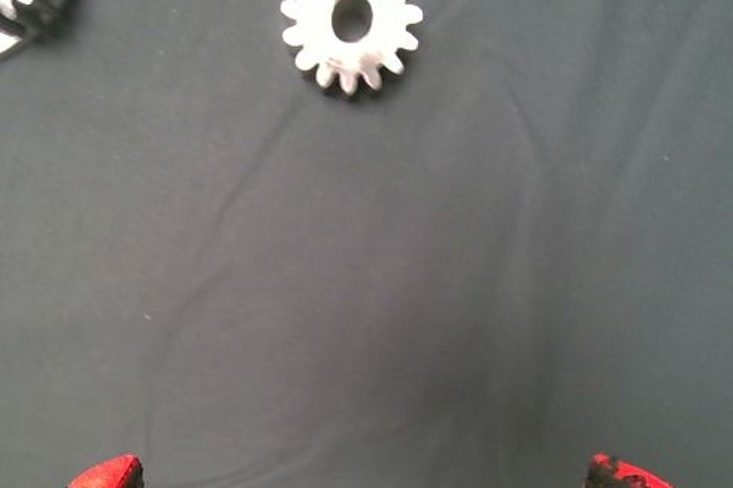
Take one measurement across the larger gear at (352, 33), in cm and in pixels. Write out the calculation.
Actual size ≈ 4.6 cm
Edges: (284, 33), (409, 33)
Size in the image = 409 - 284 = 125 px
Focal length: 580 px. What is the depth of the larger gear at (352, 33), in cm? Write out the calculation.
Distance from the camera = focal length × actual size / size in the image = 580 × 4.6 / 125 = 21.3 cm
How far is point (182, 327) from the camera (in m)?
0.27
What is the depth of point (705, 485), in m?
0.29
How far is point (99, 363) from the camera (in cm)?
27.4
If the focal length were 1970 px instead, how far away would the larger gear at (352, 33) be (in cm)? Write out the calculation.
Distance from the camera = focal length × actual size / size in the image = 1970 × 4.6 / 125 = 72.5 cm
